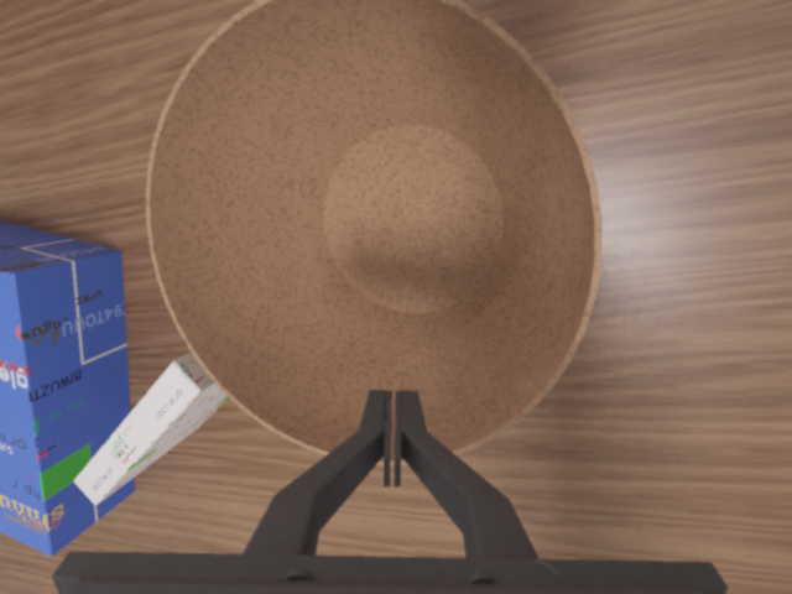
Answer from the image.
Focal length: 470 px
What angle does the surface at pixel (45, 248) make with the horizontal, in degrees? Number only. 90
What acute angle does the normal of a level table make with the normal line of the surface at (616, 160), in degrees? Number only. 0
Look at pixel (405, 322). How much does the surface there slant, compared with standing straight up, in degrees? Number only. 36
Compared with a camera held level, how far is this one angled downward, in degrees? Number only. 66
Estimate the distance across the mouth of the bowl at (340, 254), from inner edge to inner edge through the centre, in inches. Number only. 6.8
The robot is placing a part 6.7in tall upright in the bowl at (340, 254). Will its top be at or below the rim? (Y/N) N
